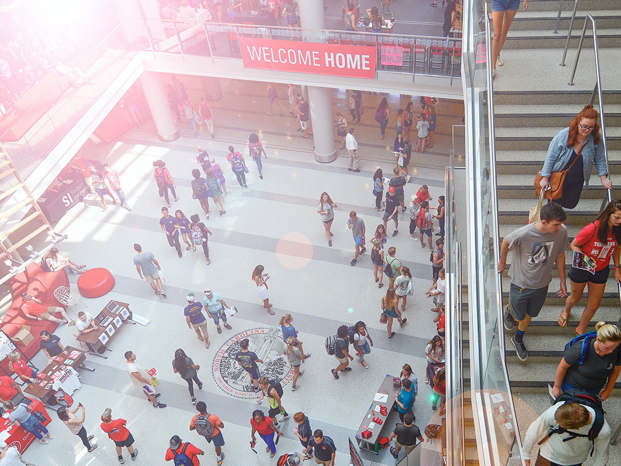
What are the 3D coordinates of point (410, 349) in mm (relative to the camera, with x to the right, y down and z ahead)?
(1917, 2248, 8787)

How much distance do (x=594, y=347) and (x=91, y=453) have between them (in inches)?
309

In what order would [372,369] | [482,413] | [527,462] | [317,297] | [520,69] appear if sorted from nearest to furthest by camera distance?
[527,462]
[482,413]
[520,69]
[372,369]
[317,297]

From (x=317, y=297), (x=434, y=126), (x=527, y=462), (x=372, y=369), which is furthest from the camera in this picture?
(x=434, y=126)

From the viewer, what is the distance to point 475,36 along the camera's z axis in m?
6.69

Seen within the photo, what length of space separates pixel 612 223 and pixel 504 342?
53.0 inches

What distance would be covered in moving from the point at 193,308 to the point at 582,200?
649 centimetres

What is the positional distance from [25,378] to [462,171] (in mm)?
9327

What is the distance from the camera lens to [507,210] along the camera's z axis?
5643mm

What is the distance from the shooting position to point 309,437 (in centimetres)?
677

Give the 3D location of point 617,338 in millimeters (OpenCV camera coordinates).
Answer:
(2193, 755, 3302)

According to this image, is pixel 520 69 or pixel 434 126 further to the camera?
pixel 434 126

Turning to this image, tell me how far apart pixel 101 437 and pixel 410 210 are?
7.87 metres

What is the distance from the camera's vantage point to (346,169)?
45.2 feet

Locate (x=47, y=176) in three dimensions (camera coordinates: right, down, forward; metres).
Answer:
(-6.64, -1.43, 11.23)

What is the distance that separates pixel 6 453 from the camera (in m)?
6.88

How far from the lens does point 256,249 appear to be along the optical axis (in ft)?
37.3

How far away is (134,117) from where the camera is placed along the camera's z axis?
55.2 ft

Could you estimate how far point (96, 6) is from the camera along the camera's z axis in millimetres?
13851

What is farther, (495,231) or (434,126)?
(434,126)

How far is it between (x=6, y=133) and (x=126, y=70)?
4215 mm

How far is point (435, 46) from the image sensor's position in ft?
35.8

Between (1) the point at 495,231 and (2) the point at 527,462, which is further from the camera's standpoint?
(1) the point at 495,231
